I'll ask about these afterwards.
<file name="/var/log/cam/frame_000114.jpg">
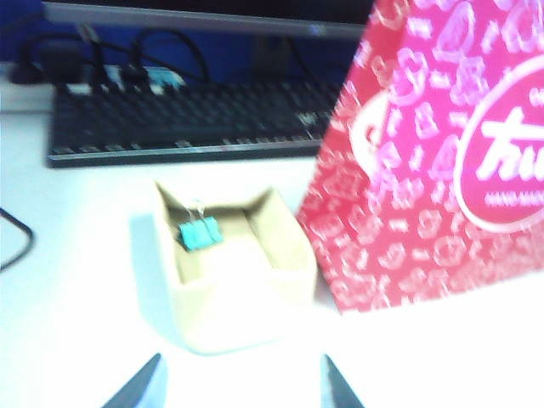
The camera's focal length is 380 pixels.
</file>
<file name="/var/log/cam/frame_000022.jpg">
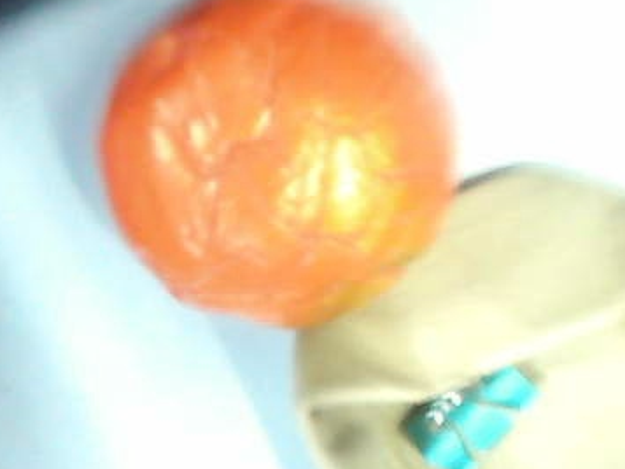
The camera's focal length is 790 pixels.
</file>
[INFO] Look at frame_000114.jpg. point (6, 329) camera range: 9.4 inches
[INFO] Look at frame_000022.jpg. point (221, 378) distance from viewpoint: 8.6 inches
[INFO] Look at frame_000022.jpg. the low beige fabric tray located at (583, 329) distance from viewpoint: 7.2 inches
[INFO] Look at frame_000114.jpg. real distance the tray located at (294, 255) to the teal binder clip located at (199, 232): 3.3 inches
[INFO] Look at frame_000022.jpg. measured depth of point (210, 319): 8.6 inches
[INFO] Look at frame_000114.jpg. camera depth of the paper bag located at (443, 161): 9.6 inches
